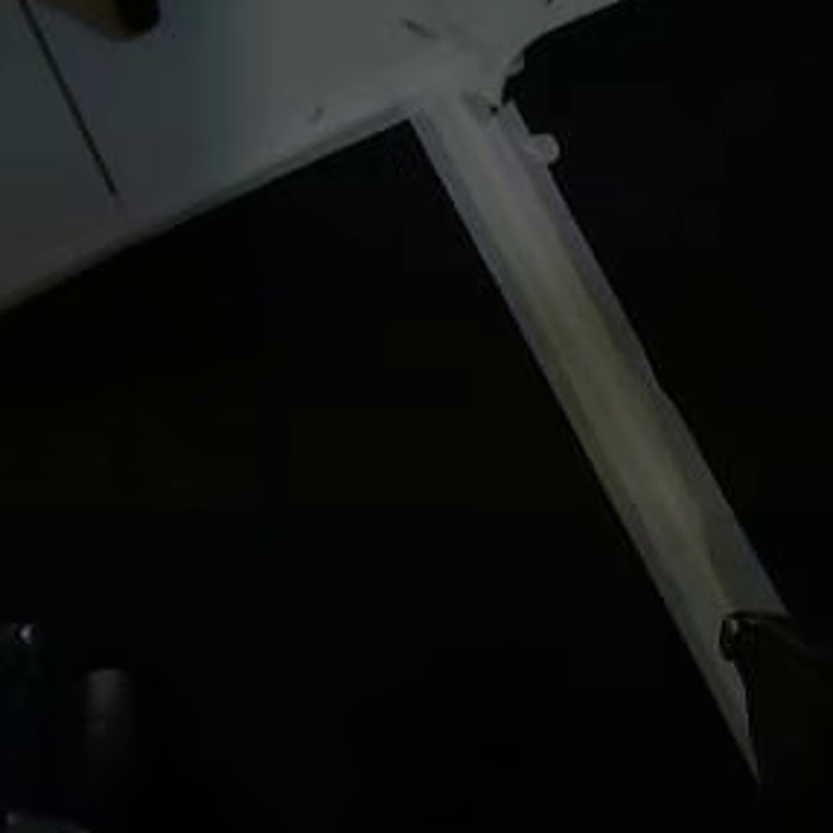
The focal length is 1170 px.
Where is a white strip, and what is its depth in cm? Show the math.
Position in the image: (645, 452)
Edge pixels: (582, 439), (664, 396)
Span in pixels = sqrt((664 - 582)**2 + (439 - 396)**2) = 93 px
Physical span ~ 5.7 cm
Depth = focal length * physical span / span in pixels = 1170 * 5.7 / 93 = 71.7 cm
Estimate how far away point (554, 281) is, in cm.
69.9
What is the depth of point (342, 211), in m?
0.70
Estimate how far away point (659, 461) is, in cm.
69.7
